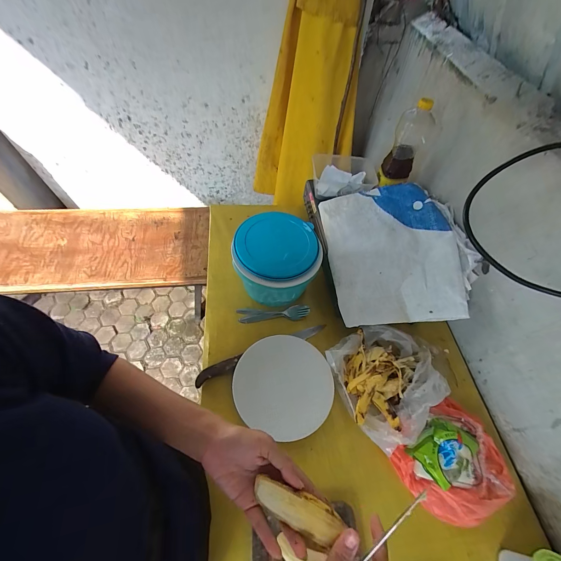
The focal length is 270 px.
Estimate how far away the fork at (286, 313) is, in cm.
66.2
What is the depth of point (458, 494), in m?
0.46
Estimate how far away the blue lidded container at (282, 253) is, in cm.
66.5
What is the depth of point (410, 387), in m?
0.51
